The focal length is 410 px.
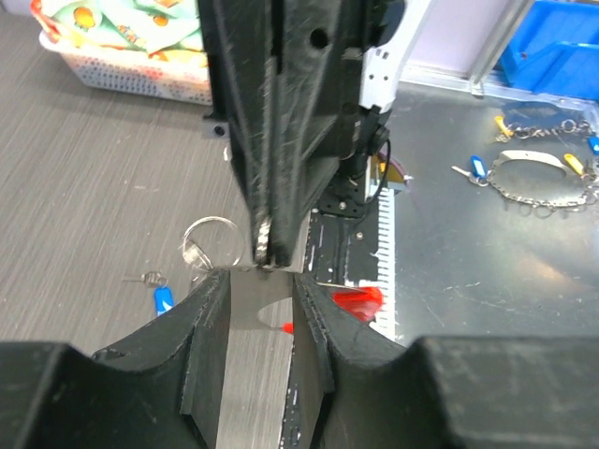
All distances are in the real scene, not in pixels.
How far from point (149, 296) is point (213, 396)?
17.75 inches

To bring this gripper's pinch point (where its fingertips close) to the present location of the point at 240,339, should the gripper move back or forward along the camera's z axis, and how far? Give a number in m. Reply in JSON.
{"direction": "forward", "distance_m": 0.354}

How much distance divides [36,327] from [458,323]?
0.542 m

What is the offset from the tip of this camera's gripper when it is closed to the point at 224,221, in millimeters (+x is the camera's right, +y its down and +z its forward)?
(-97, -24, 444)

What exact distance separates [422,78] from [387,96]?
0.361 meters

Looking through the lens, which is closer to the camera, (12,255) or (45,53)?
(12,255)

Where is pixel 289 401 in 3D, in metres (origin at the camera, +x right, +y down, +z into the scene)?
(-0.012, 0.208, 0.472)

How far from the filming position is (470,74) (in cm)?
84.6

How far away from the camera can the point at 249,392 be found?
471 millimetres

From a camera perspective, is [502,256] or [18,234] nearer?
[18,234]

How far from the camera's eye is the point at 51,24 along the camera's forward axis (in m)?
0.600

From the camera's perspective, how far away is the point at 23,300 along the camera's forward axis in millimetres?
486

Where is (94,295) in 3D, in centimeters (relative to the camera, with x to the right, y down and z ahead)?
(-26.7, 9.2, 50.4)

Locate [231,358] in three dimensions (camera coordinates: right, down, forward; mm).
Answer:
(-84, 164, 488)

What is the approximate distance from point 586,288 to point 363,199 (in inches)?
13.47

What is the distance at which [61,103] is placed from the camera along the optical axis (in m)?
0.674

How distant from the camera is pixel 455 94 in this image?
0.820 m

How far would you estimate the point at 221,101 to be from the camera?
19.3 cm

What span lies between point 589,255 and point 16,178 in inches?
34.75

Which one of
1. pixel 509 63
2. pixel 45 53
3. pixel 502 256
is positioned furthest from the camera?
pixel 509 63

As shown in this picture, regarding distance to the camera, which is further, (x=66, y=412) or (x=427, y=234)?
(x=427, y=234)

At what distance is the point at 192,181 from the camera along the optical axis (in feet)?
2.041

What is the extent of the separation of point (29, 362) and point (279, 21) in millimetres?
145

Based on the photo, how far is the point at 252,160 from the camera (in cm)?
14.2

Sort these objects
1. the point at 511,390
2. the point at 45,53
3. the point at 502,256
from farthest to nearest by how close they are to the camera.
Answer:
the point at 45,53
the point at 502,256
the point at 511,390

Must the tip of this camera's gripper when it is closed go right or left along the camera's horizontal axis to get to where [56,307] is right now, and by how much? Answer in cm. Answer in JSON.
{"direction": "left", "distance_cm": 29.4}

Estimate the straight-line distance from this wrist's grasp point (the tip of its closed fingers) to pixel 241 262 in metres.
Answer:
0.417
